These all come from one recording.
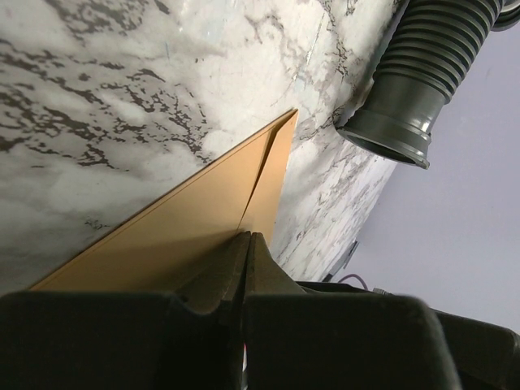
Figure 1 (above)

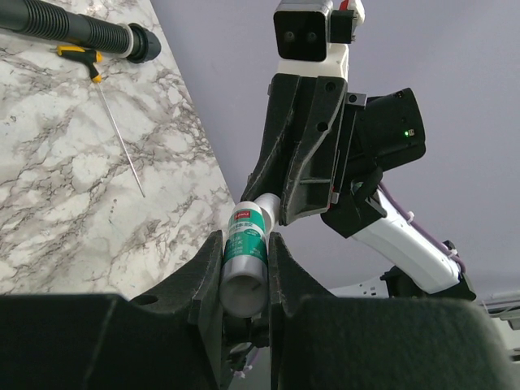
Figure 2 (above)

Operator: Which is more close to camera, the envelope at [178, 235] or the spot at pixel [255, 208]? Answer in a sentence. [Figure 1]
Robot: Of the envelope at [178, 235] and the spot at pixel [255, 208], the shallower in depth is the envelope at [178, 235].
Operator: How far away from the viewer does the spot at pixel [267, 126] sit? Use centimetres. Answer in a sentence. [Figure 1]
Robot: The depth of the spot at pixel [267, 126] is 11.9 cm.
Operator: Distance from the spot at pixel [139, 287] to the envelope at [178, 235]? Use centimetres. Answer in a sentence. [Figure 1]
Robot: The 3D distance between the envelope at [178, 235] and the spot at pixel [139, 287] comes to 2.0 cm.
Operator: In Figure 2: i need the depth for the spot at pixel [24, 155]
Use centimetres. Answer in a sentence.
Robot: The camera is separated from the spot at pixel [24, 155] by 38.8 cm.
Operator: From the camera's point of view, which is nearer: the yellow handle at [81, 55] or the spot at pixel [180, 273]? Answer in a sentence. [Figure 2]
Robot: Weighing the yellow handle at [81, 55] against the spot at pixel [180, 273] for camera distance, the nearer is the spot at pixel [180, 273].
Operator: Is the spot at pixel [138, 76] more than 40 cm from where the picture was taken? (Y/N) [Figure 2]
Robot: Y
